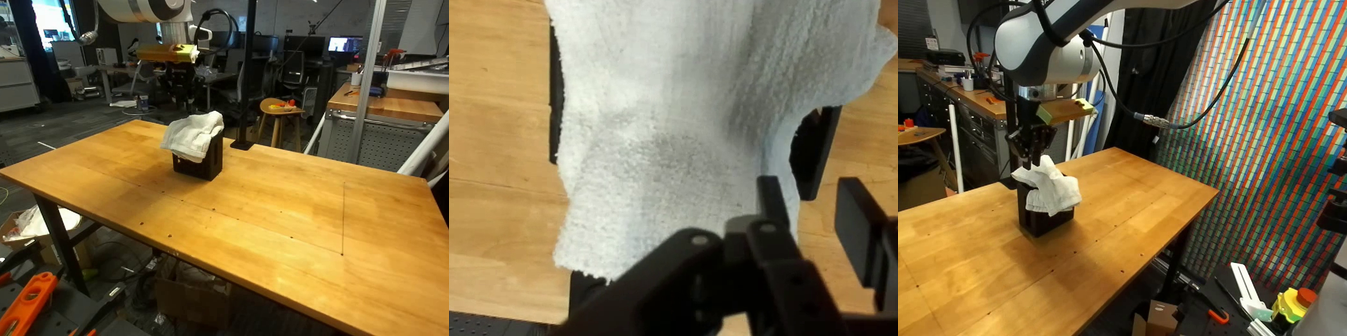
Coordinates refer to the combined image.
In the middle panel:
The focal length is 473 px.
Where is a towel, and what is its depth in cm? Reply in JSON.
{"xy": [696, 63], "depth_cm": 18.4}
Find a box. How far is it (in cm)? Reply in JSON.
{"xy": [816, 156], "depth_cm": 23.1}
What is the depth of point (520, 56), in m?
0.344
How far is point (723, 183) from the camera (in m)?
0.182
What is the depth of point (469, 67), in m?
0.348
